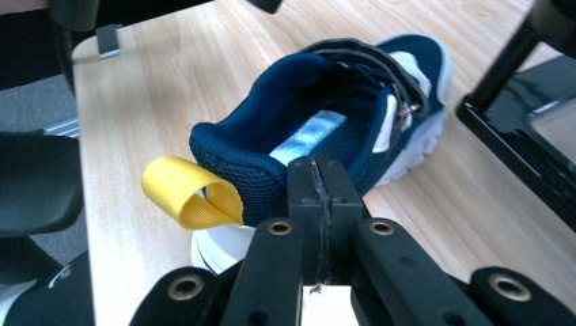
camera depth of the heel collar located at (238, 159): 3.3 inches
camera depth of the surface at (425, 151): 8.1 inches
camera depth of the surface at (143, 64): 11.2 inches
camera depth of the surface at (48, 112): 43.9 inches
